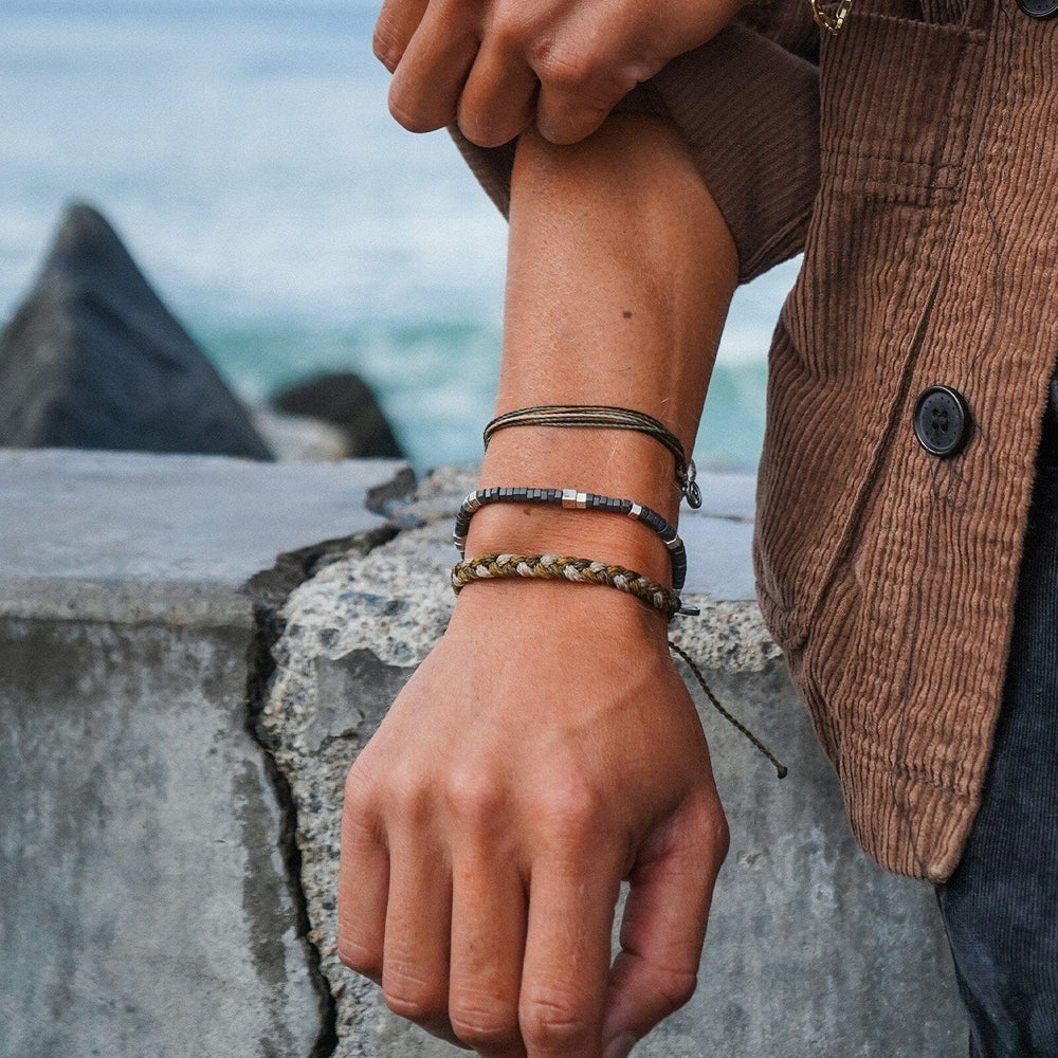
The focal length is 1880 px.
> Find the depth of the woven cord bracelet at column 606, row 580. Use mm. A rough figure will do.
574 millimeters
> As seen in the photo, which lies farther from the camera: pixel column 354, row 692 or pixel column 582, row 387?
Pixel column 354, row 692
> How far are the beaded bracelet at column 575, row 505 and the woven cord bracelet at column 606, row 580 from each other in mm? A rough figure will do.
26 millimeters
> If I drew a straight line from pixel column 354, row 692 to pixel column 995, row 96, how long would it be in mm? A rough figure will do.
396 millimeters
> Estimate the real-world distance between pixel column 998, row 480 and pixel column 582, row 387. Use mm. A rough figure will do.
131 millimeters
